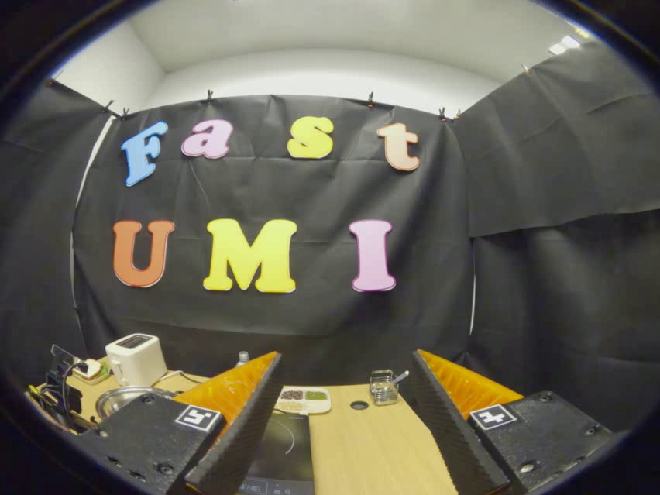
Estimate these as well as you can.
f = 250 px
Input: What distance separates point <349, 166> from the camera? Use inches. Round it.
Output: Somewhere near 37in.
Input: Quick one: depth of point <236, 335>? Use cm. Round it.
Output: Its depth is about 82cm.
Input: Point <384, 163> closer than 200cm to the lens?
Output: Yes
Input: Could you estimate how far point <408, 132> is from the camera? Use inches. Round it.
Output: About 39in from the camera.
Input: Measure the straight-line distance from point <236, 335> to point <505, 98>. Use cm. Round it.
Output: I get 149cm.
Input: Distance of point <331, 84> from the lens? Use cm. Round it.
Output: I'd say 119cm.
